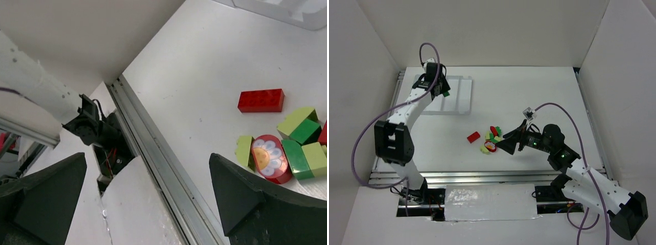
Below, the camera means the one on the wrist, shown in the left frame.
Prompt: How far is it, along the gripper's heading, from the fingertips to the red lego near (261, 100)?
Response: about 17.2 centimeters

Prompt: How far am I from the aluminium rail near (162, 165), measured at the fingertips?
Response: about 30.2 centimeters

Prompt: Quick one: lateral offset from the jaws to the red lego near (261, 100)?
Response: 17.0 centimeters right

